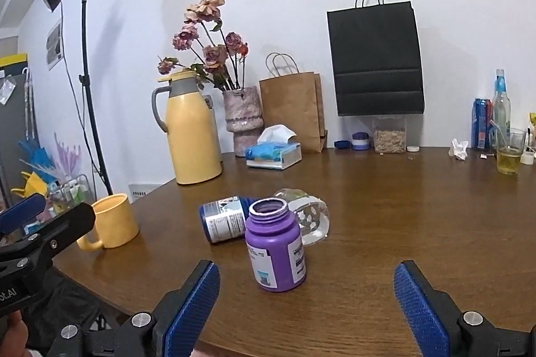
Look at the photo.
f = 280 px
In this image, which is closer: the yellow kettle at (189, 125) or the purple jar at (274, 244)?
The purple jar
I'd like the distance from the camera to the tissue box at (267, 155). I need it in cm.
75.1 cm
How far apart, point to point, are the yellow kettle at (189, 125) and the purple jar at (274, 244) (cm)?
52.6 cm
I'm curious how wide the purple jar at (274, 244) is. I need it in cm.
5.9 cm
